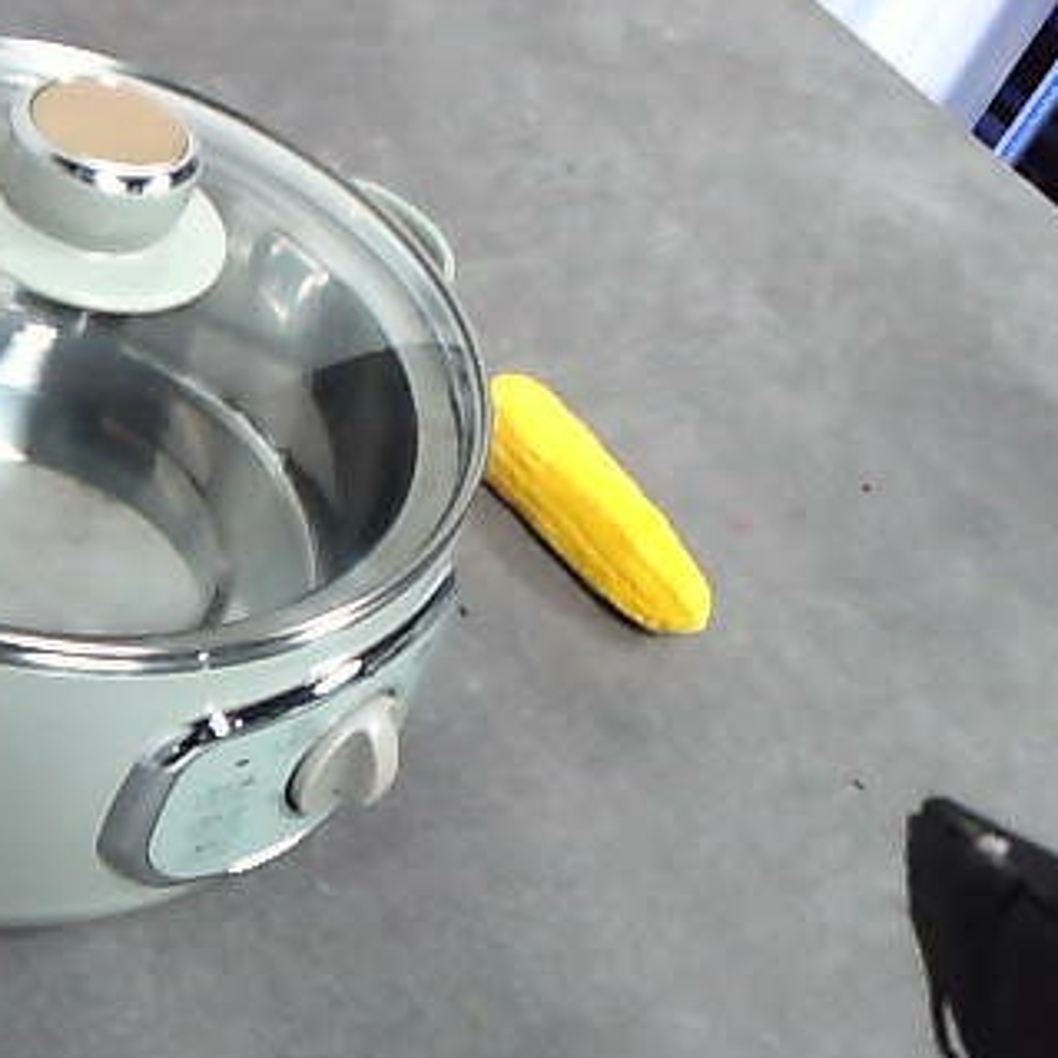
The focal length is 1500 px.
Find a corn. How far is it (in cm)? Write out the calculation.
Location: (548, 469)
Endpoints: (552, 546), (628, 477)
Size in pixels = √((628 − 552)² + (546 − 477)²) = 103 px
Actual size ≈ 4.0 cm
Distance = focal length × actual size ÷ size in pixels = 1500 × 4.0 ÷ 103 = 58.3 cm
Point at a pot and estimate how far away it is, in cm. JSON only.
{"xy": [1, 442], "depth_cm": 51.4}
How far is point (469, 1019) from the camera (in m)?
0.452
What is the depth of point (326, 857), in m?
0.473
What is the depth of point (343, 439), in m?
0.482
